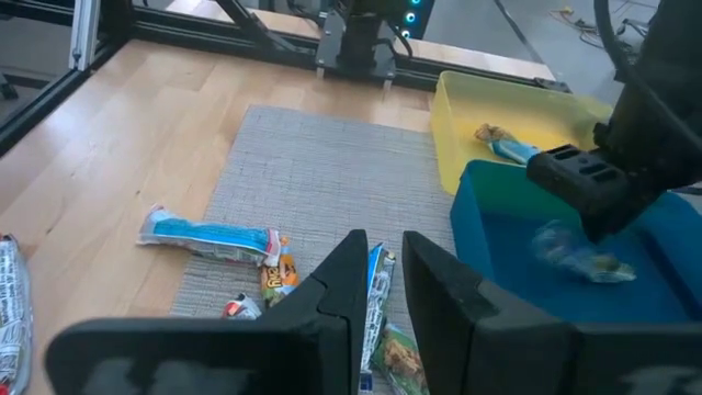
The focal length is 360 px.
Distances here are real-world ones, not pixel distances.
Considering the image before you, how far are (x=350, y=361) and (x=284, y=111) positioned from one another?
1.469 ft

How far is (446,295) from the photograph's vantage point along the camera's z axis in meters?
0.069

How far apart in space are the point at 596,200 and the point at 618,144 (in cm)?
6.6

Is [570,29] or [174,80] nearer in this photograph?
[174,80]

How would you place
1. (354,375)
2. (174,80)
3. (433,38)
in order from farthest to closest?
(433,38) → (174,80) → (354,375)

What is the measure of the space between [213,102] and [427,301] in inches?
18.06

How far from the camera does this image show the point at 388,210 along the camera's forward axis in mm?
391

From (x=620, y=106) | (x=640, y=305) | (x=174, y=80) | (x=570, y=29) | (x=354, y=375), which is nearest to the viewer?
(x=354, y=375)

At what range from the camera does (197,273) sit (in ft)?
1.005

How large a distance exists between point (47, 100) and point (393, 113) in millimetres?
428

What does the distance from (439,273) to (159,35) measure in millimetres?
614

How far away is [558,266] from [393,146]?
0.234 meters

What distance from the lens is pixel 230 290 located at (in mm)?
302

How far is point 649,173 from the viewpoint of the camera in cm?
24.4

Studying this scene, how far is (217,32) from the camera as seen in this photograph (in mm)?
559

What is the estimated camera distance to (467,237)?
338 mm

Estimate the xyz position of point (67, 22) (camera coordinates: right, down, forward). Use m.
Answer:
(-0.418, -0.256, 0.525)

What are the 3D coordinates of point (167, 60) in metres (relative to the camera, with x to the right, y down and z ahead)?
(-0.266, -0.196, 0.516)

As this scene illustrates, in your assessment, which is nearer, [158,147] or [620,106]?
[620,106]

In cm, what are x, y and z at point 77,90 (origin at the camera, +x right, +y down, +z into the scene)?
(-34.2, -13.2, 44.4)

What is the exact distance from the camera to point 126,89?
18.05 inches

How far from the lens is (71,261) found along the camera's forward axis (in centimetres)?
29.5
